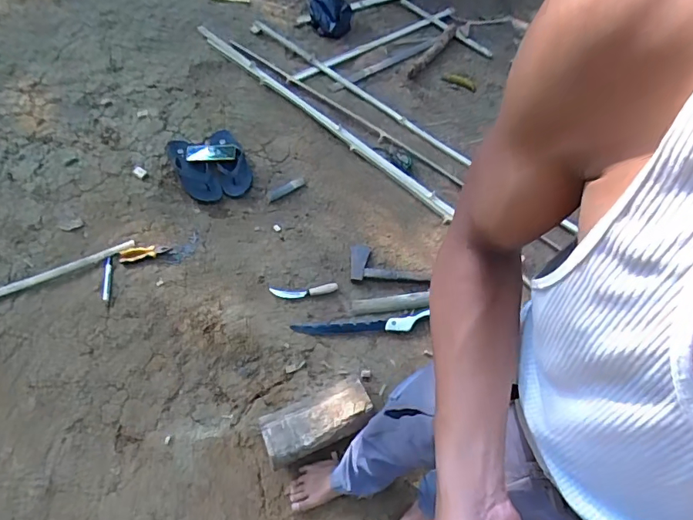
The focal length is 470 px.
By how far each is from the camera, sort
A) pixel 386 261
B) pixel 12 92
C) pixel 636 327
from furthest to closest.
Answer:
1. pixel 12 92
2. pixel 386 261
3. pixel 636 327

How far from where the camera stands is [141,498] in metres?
1.218

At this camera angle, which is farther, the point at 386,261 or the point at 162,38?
the point at 162,38

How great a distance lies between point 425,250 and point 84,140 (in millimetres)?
1302

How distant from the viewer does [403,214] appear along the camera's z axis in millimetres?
1607

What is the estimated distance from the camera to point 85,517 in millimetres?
1184

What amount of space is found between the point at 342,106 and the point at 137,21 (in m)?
1.044

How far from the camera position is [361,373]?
4.482 ft

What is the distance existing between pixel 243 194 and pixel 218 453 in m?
0.815

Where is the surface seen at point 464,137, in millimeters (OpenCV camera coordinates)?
(457, -474, 1829)

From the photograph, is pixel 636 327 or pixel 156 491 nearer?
pixel 636 327

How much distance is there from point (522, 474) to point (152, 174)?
4.912 feet

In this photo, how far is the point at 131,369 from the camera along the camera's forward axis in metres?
1.349

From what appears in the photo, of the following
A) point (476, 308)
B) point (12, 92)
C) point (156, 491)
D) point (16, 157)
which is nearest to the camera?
point (476, 308)

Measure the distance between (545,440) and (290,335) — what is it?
1061mm

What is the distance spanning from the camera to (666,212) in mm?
211

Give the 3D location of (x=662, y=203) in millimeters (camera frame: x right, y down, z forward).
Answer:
(142, -26, 211)

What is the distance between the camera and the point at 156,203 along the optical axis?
1598 millimetres

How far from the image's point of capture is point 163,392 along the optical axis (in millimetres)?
1330

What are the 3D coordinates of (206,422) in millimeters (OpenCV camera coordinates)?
(-385, 445, 1307)

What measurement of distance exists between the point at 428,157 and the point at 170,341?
1.079 metres

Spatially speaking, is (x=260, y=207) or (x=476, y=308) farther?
(x=260, y=207)

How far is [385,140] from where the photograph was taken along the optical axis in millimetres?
1754
